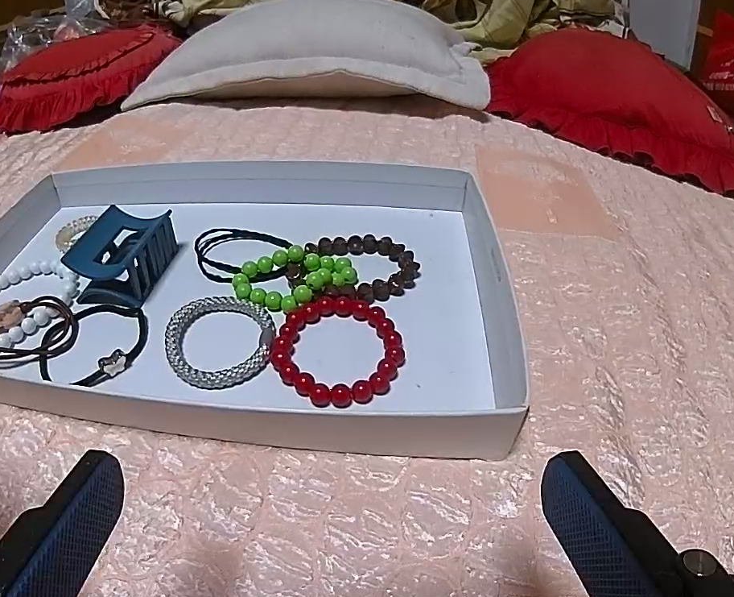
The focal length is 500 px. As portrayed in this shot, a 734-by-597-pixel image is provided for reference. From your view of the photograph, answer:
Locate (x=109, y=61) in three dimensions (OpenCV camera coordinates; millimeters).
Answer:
(-332, -318, 539)

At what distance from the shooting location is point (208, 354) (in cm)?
23.9

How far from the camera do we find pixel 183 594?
147mm

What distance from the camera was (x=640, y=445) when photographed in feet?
0.661

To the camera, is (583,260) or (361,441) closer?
(361,441)

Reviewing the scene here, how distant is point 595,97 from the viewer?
19.15 inches

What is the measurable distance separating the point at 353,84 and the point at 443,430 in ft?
1.389

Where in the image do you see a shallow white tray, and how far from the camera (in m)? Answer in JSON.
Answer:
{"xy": [490, 259], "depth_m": 0.276}

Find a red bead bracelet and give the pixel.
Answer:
(341, 351)

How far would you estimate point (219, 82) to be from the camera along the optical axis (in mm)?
515

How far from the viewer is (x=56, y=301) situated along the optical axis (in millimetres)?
260

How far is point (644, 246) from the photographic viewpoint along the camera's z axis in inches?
13.17

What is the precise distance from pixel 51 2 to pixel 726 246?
166.4cm

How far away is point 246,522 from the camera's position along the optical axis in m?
0.173

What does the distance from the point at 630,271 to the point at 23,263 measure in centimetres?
43.1

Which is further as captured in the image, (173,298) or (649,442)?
(173,298)

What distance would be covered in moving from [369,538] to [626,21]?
51.58 inches

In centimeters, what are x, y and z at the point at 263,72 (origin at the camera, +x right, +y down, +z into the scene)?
(-11.1, -25.3, 50.5)

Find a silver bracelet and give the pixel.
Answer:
[220,343]

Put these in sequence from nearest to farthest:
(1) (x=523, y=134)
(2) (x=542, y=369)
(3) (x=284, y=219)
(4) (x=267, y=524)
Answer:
(4) (x=267, y=524), (2) (x=542, y=369), (3) (x=284, y=219), (1) (x=523, y=134)
